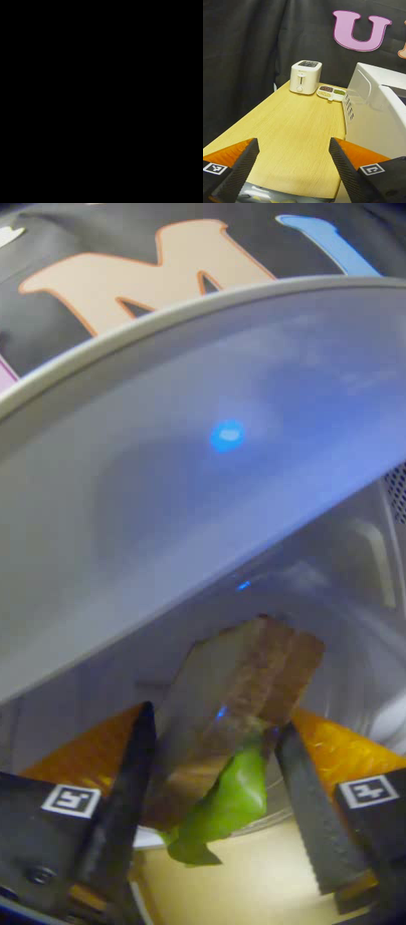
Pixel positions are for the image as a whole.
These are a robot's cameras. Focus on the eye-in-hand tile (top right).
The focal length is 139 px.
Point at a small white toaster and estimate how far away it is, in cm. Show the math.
Pixel: (305, 76)
Edges: (290, 75), (319, 79)
Size in pixels = √((319 - 290)² + (79 - 75)²) = 29 px
True size ≈ 13.4 cm
Depth = focal length · true size / size in pixels = 139 · 13.4 / 29 = 64.2 cm
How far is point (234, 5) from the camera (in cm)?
42.9
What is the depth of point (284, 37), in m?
0.75
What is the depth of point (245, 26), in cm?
52.8
